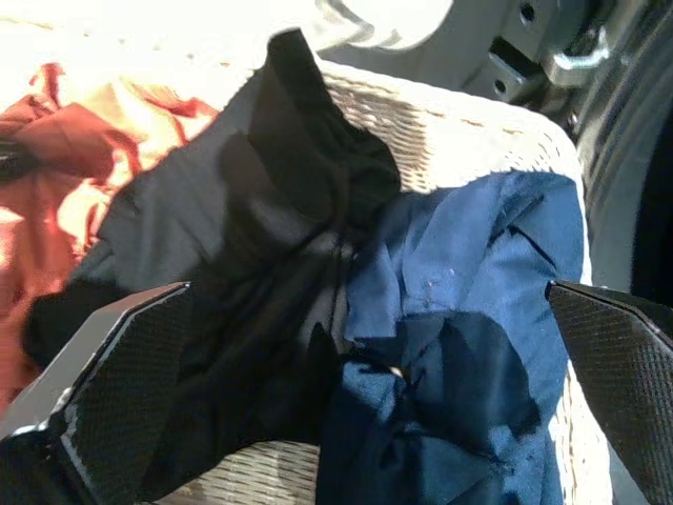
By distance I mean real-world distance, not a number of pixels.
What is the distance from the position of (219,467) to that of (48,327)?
0.419 feet

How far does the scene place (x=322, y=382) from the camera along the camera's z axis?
0.231 metres

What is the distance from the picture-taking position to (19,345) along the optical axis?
0.757 ft

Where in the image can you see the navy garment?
[473, 295]

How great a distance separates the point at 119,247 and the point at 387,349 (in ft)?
0.546

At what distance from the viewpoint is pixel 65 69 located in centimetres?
29.1

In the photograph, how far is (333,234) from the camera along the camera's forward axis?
0.244 m

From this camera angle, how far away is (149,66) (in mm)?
276

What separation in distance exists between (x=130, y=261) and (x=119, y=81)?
0.142 m

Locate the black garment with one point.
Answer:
[263, 230]

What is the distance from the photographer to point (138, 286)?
0.754ft

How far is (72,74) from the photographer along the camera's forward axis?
0.293 metres

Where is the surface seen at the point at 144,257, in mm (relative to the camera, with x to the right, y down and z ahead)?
(-109, 3, 236)

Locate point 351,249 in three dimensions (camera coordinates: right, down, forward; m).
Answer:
(0.010, -0.001, 0.249)

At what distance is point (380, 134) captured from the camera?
0.878ft

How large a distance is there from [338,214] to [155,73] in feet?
0.537
